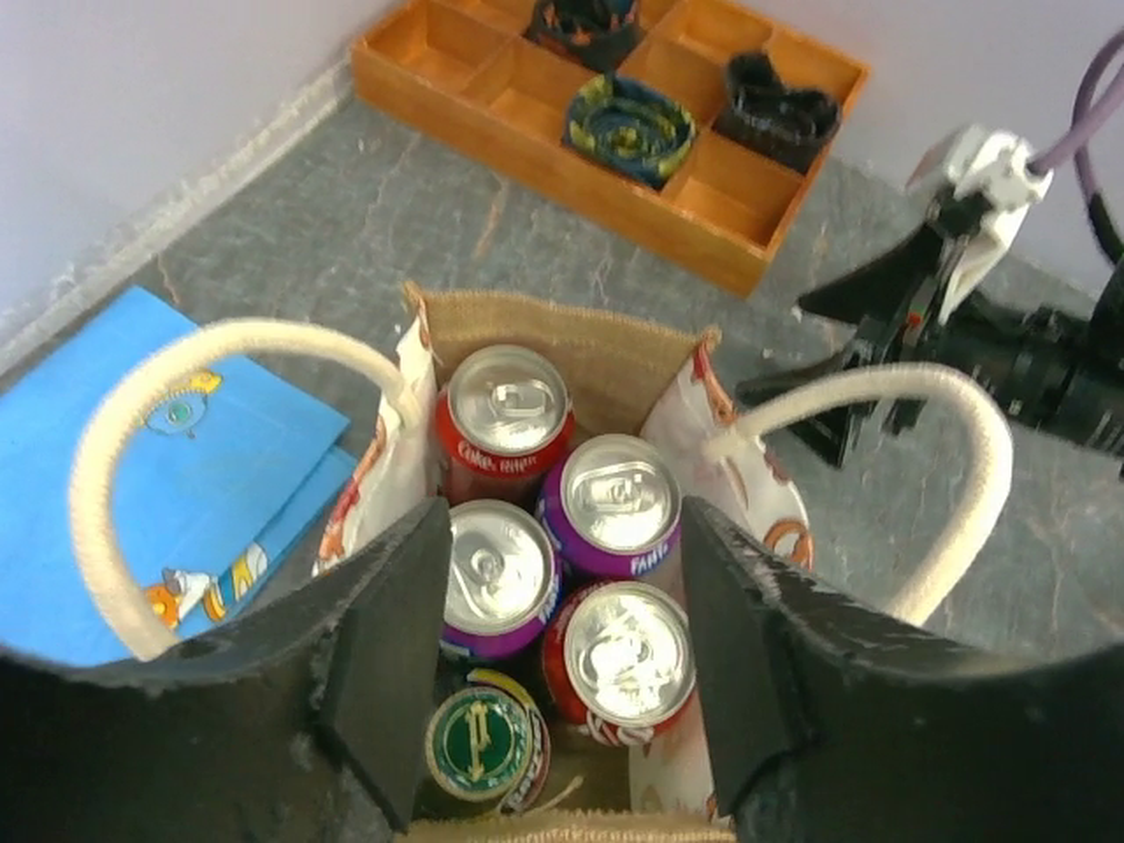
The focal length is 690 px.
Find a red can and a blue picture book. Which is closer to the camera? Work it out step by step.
Red can: pixel (504, 413), depth: about 30.9 cm
Blue picture book: pixel (223, 452), depth: about 38.9 cm
Compare the depths: 30.9 < 38.9
Closer: red can
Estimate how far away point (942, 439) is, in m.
0.480
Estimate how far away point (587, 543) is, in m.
0.290
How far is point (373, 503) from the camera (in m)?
0.278
